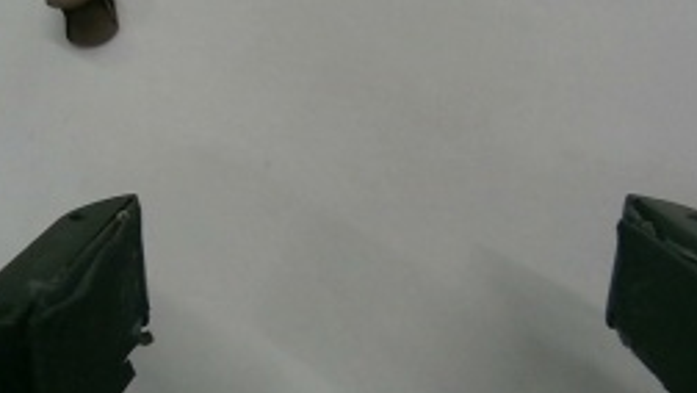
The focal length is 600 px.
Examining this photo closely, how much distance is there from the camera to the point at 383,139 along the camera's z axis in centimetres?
14.1

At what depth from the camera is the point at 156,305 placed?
130 millimetres

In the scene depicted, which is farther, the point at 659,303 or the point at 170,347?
the point at 170,347

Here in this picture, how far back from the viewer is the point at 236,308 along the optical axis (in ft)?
0.425

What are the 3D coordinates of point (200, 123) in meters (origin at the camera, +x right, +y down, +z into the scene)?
(-0.036, -0.018, 0.144)

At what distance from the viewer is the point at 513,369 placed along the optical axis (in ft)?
0.411

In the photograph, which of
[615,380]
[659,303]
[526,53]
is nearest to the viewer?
[659,303]

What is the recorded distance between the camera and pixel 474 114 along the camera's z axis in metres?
0.143

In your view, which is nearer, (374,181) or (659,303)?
(659,303)

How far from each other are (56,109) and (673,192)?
0.146m

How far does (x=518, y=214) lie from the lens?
13.5cm

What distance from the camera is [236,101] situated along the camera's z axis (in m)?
0.145

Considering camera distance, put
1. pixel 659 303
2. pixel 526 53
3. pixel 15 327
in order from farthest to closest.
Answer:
pixel 526 53
pixel 659 303
pixel 15 327

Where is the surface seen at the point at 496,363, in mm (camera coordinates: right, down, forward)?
(30, 35, 126)

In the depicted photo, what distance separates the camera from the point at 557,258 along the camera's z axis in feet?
0.433

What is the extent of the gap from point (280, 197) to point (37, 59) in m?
0.074

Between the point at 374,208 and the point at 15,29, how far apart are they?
0.106 metres

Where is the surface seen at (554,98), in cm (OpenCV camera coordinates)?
(4.9, -2.3, 14.4)

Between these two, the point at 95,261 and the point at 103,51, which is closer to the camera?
the point at 95,261

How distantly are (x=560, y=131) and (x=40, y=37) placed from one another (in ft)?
0.434

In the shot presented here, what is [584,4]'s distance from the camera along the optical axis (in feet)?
0.497

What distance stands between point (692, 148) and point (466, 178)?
2.07 inches
